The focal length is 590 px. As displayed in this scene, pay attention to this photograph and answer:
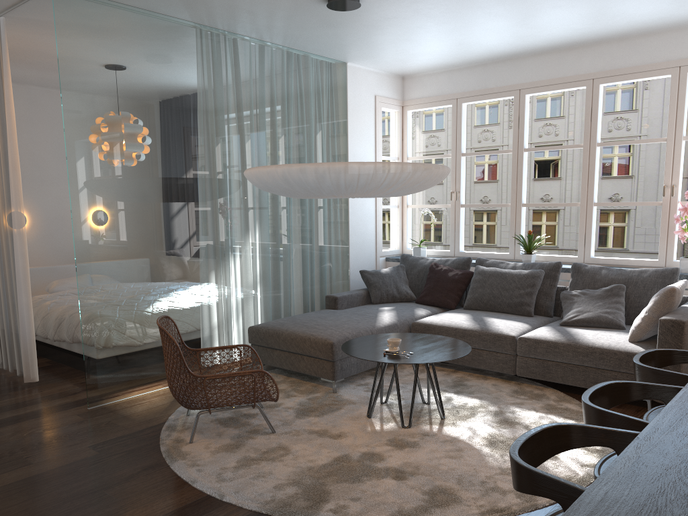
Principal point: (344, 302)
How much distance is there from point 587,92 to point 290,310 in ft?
11.0

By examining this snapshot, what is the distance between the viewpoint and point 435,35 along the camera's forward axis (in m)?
5.00

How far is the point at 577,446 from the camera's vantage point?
1958mm

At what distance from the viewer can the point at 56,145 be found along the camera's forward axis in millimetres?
7031

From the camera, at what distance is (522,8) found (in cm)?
432

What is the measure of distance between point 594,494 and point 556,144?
63.4 metres

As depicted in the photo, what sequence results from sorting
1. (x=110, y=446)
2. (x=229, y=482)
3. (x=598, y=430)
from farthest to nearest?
(x=110, y=446) → (x=229, y=482) → (x=598, y=430)

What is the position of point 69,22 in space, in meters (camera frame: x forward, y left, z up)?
(3.84, 1.78, 1.81)

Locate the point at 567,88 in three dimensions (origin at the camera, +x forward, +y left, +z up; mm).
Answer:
(5452, -2050, 1967)

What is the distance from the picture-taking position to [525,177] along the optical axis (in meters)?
38.3

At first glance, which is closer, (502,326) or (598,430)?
(598,430)

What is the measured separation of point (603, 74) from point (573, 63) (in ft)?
0.98

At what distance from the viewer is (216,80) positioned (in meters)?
4.74

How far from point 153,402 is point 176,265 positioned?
1.06m

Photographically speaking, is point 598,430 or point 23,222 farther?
point 23,222

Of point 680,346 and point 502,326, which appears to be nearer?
point 680,346

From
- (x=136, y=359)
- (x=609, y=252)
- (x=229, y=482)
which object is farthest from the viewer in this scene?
(x=609, y=252)

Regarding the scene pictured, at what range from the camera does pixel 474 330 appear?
15.5 feet

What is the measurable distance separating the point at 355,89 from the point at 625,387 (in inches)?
177

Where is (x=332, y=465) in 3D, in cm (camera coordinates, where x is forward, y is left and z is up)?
(322, 6, -88)

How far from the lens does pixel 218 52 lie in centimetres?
473

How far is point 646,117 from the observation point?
2103 inches

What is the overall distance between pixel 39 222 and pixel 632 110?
5827 centimetres
